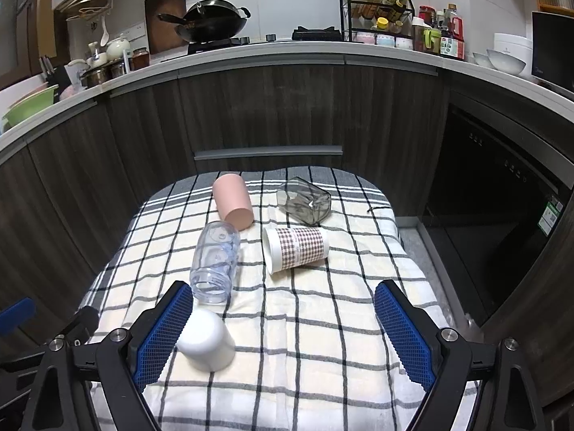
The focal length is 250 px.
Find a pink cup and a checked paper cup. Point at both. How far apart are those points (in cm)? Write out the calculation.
Pink cup: at (233, 202), depth ≈ 45.5 cm
Checked paper cup: at (296, 249), depth ≈ 35.9 cm
Difference across the image ≈ 13.2 cm
Depth difference = 45.5 − 35.9 = 9.6 cm
Distance = √(difference across the image² + depth difference²) = √(13.2² + 9.6²) = 16.3 cm
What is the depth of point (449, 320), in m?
0.566
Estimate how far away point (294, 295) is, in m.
0.350
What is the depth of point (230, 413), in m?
0.214
